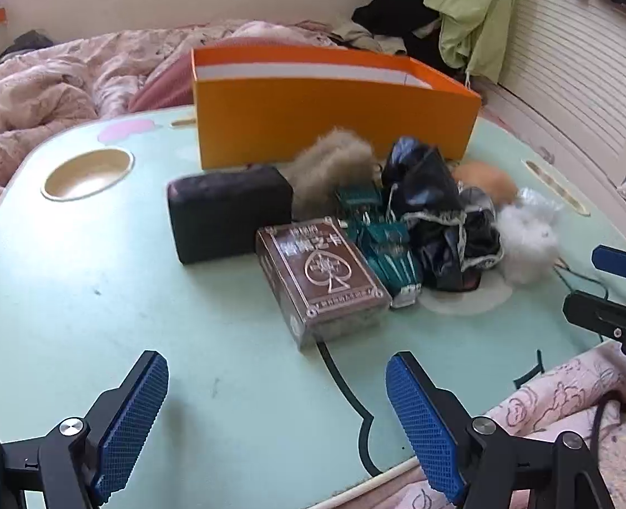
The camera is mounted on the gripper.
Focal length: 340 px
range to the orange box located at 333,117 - 23 centimeters
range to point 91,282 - 14 centimeters
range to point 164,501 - 8 centimeters
